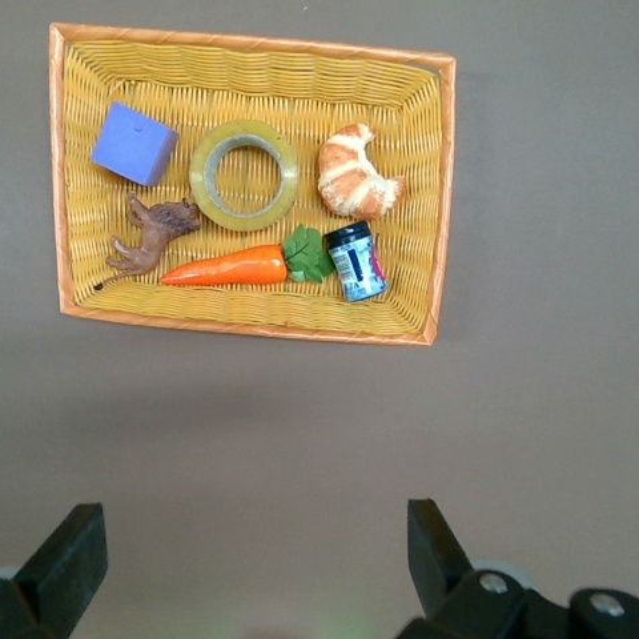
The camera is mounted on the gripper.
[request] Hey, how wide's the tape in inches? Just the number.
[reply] 4.4
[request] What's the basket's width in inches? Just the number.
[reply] 15.4
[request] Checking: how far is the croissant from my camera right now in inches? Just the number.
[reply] 20.8
